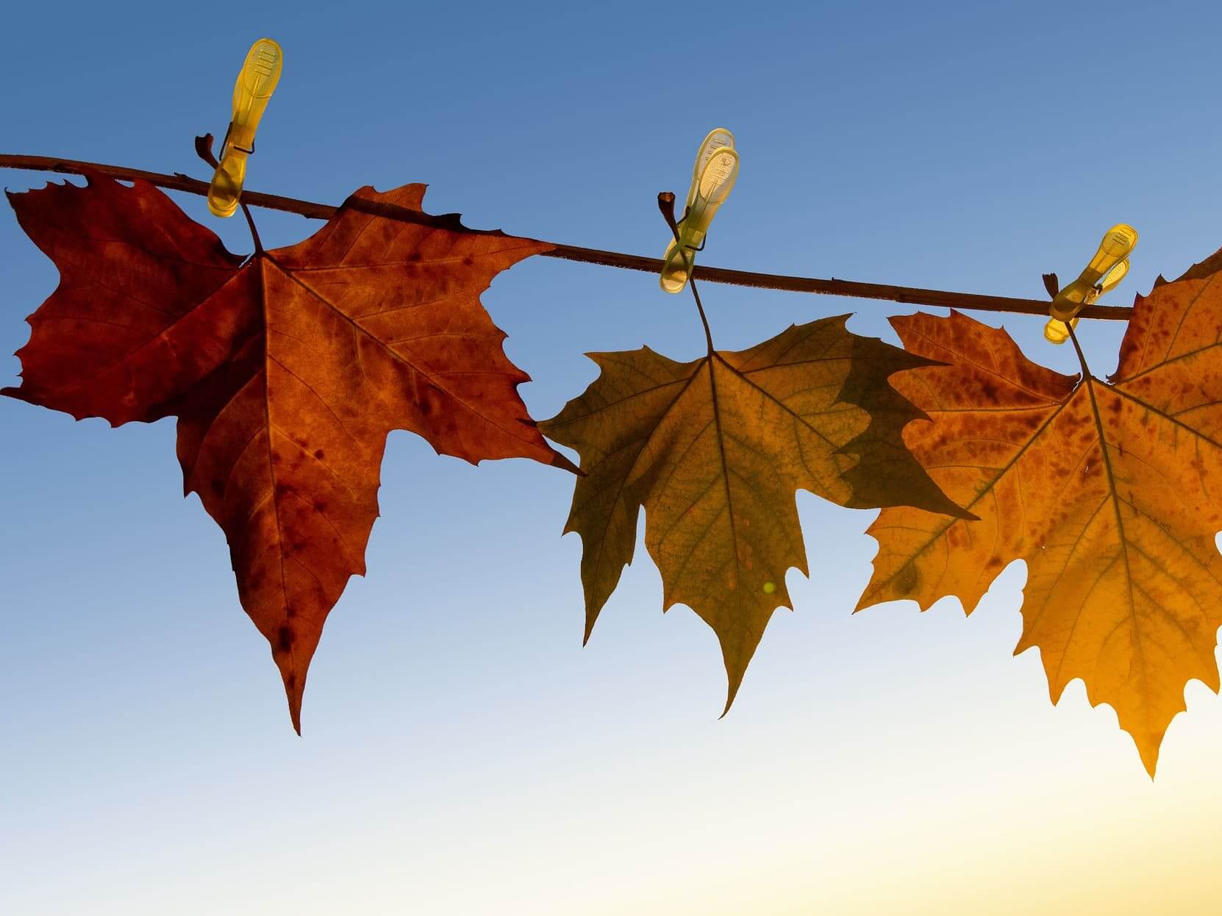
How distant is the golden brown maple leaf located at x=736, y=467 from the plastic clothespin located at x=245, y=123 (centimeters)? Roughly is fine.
roughly 23 centimeters

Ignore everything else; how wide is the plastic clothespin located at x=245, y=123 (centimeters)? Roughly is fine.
roughly 1 centimeter

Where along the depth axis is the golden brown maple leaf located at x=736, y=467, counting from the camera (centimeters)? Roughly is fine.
roughly 52 centimeters

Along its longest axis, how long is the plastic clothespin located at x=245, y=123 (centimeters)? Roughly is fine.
roughly 6 centimeters

